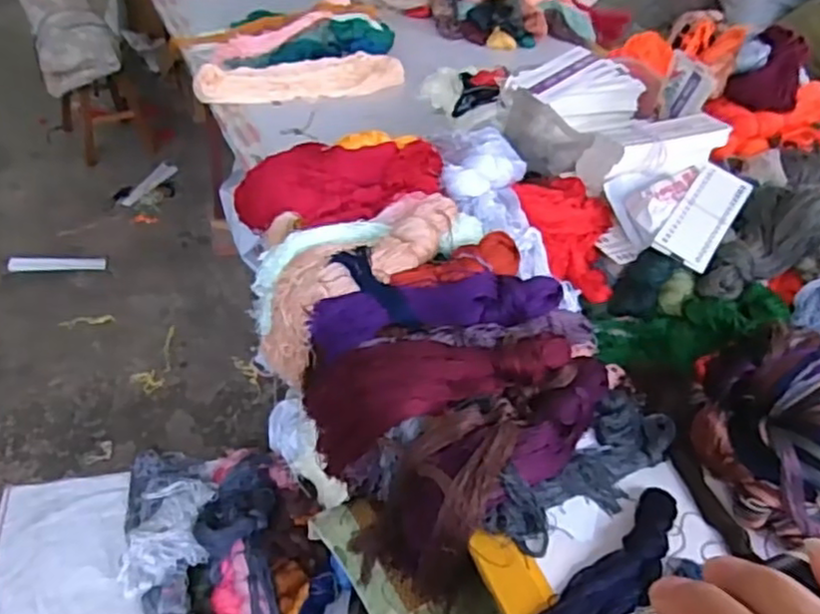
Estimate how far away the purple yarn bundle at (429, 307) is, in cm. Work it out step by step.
Endpoints: (309, 331), (562, 285)
Real size ≈ 36.8 cm
Size in the image = √((562 - 309)² + (331 - 285)²) = 257 px
Focal length ≈ 690 px
Distance = focal length × real size / size in the image = 690 × 36.8 / 257 = 98.8 cm
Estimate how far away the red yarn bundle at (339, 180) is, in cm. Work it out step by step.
Endpoints: (234, 196), (443, 164)
Real size ≈ 37.5 cm
Size in the image = √((443 - 234)² + (196 - 164)²) = 211 px
Distance = focal length × real size / size in the image = 690 × 37.5 / 211 = 122.6 cm
